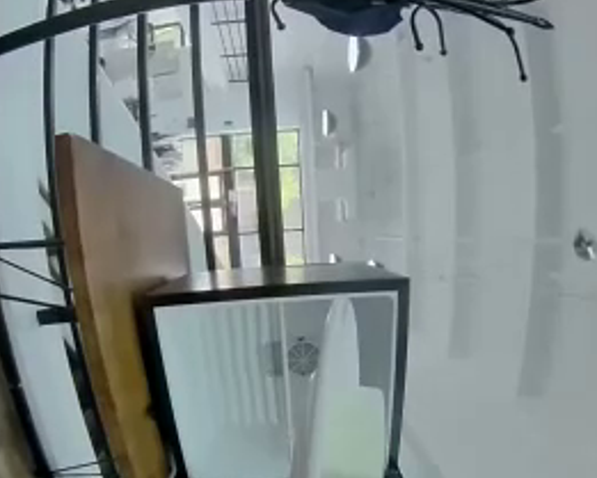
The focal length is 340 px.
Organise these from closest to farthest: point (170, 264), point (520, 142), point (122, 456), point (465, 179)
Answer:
point (122, 456) → point (170, 264) → point (520, 142) → point (465, 179)

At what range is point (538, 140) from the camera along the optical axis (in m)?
3.855

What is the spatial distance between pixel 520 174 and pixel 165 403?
15.278 ft

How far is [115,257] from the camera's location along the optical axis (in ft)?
2.063

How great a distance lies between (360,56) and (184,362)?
5829 millimetres

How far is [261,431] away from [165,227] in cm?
62.9

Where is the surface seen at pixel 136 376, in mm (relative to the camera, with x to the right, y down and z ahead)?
(-334, 262, 621)

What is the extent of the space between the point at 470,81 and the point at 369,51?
1596 mm

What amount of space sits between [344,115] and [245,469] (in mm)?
5475

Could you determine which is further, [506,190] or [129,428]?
[506,190]

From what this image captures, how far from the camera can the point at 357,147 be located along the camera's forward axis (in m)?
5.513

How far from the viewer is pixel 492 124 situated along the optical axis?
4437mm

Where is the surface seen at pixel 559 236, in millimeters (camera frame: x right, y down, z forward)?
(2925, -202, 3518)

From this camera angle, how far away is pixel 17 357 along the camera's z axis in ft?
3.777

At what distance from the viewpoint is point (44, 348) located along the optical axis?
1.337 meters

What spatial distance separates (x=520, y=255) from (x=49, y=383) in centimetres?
479.5

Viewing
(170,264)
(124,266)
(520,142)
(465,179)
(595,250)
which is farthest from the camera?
(465,179)

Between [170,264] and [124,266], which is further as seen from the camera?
[170,264]

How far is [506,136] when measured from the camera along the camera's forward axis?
4224 mm

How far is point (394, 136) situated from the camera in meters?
5.572

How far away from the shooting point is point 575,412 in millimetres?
2835

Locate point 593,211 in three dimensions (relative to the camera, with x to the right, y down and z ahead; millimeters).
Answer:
(2943, -478, 3033)
